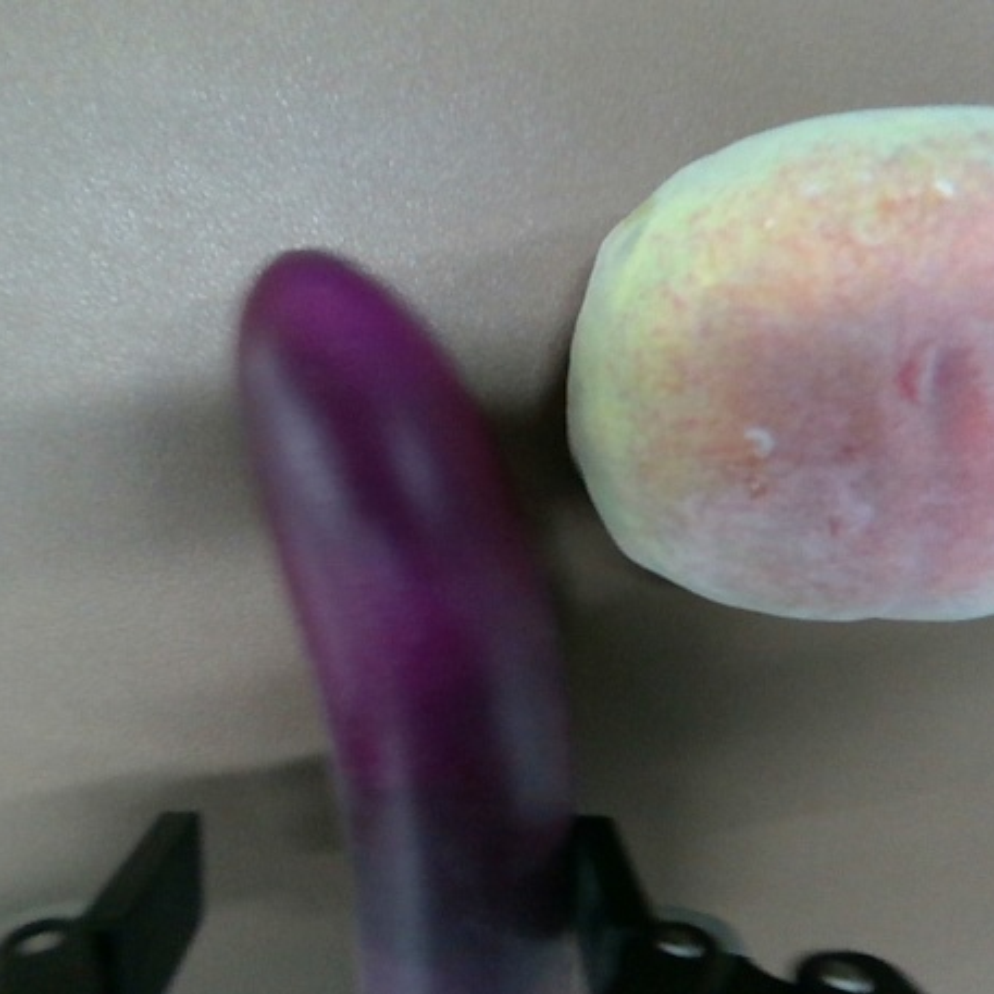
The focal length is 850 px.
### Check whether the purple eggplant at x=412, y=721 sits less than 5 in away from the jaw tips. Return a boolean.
True

